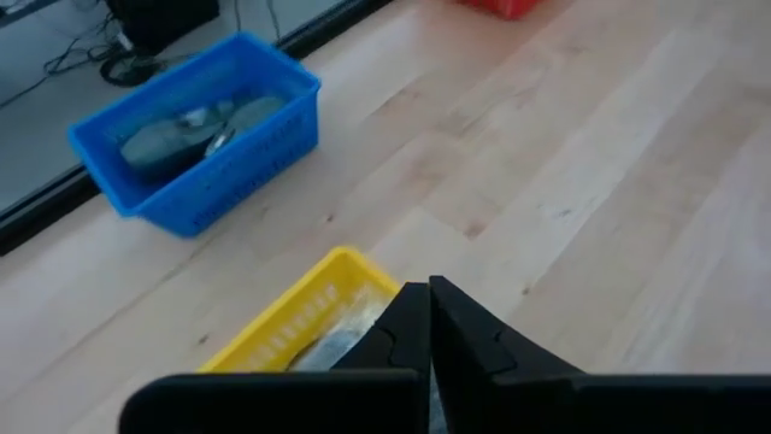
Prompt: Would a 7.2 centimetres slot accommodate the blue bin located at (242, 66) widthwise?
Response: No.

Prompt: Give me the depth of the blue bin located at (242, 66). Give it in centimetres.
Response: 33.1 centimetres.

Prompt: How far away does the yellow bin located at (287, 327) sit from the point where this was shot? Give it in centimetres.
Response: 20.0 centimetres.

